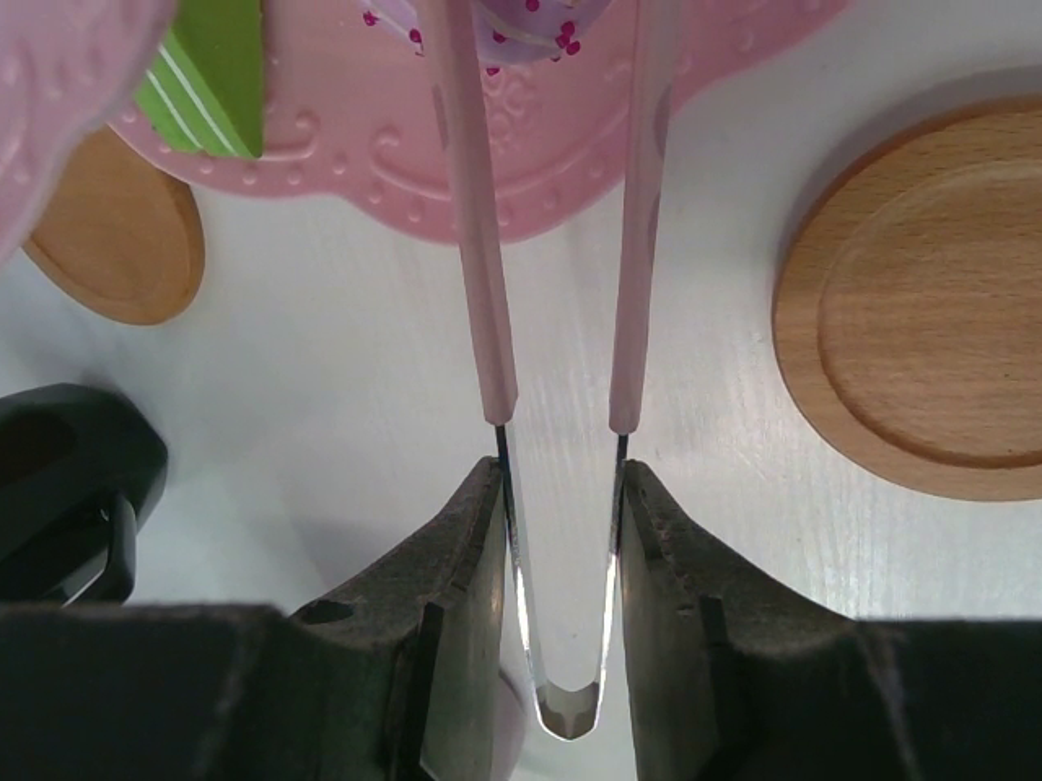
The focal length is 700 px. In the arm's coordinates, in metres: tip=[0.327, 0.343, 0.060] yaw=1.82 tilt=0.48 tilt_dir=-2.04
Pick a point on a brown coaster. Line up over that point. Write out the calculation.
Brown coaster: at (1016, 296)
Where the gripper would land: (633, 360)
Gap right in the image ≈ 0.080 m
Gap up in the image ≈ 0.036 m
Image right, in the arm's axes = (cos(yaw), sin(yaw)) = (cos(1.82), sin(1.82)) = (-0.247, 0.969)
Image up, in the arm's axes = (-sin(yaw), cos(yaw)) = (-0.969, -0.247)
Move = gap right * image right + gap up * image up = 0.080 * (-0.247, 0.969) + 0.036 * (-0.969, -0.247) = (-0.055, 0.069) m
Target = tip + move = (0.327, 0.343) + (-0.055, 0.069) = (0.272, 0.412) m
Distance to move = sqrt((-0.055)^2 + 0.069^2) = 0.088 m
Lined up before the move (within 0.02 m)? 0.088 >= 0.02, so no
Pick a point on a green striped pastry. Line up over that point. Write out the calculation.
Green striped pastry: at (201, 98)
Where the gripper would land: (633, 360)
Gap right in the image ≈ -0.100 m
Gap up in the image ≈ 0.064 m
Image right, in the arm's axes = (cos(yaw), sin(yaw)) = (cos(1.82), sin(1.82)) = (-0.247, 0.969)
Image up, in the arm's axes = (-sin(yaw), cos(yaw)) = (-0.969, -0.247)
Move = gap right * image right + gap up * image up = -0.100 * (-0.247, 0.969) + 0.064 * (-0.969, -0.247) = (-0.037, -0.113) m
Target = tip + move = (0.327, 0.343) + (-0.037, -0.113) = (0.290, 0.230) m
Distance to move = sqrt((-0.037)^2 + (-0.113)^2) = 0.119 m
Lined up before the move (within 0.02 m)? 0.119 >= 0.02, so no
